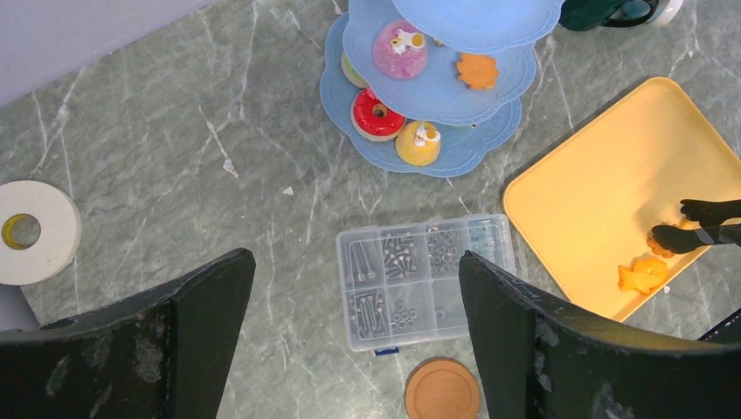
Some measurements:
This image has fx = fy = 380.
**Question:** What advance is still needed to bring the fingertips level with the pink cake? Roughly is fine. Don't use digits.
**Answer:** ten inches

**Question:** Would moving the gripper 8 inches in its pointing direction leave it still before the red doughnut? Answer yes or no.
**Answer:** yes

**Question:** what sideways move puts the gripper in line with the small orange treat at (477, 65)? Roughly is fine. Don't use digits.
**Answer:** four inches right

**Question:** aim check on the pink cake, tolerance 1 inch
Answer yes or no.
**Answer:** no

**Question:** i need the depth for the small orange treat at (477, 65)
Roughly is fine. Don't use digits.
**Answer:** fifteen inches

